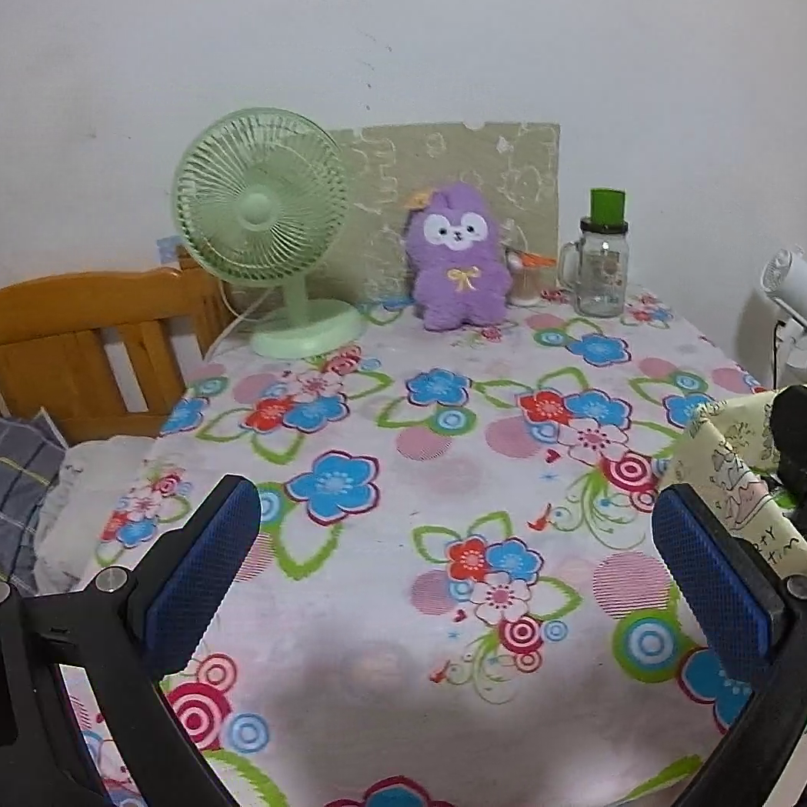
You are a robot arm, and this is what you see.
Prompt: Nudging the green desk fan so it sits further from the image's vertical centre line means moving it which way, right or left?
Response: left

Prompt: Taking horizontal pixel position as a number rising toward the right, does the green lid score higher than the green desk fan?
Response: yes

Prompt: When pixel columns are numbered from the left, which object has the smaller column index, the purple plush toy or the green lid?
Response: the purple plush toy

